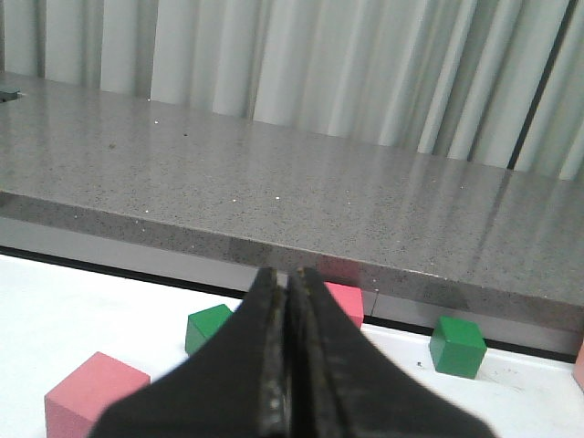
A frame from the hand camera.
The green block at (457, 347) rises 4.8 cm from the work surface.
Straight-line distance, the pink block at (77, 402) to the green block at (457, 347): 40.7 cm.
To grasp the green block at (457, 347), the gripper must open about 6.8 cm.
